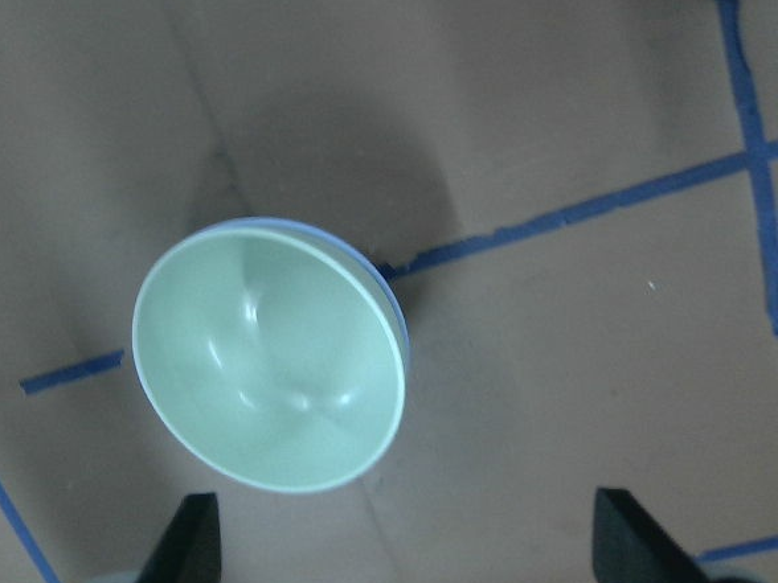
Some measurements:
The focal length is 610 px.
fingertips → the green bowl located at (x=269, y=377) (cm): 19.5
